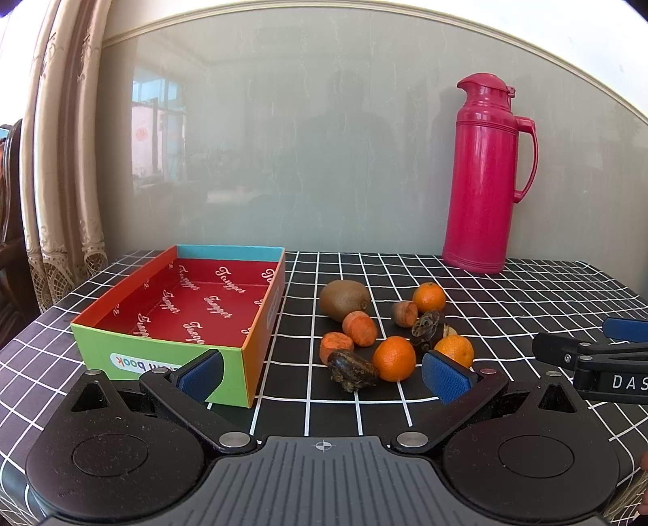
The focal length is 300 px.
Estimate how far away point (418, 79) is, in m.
0.493
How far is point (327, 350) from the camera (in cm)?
26.3
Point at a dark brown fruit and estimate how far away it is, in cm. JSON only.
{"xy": [352, 371], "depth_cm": 22.2}
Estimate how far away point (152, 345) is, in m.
0.188
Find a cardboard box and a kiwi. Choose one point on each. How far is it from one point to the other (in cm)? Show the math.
Cardboard box: pixel (197, 298), depth ≈ 37.1 cm
Kiwi: pixel (343, 296), depth ≈ 32.5 cm
Difference across the image ≈ 18.7 cm
Depth difference = 37.1 - 32.5 = 4.6 cm
Total distance = √(difference across the image² + depth difference²) = √(18.7² + 4.6²) = 19.3 cm
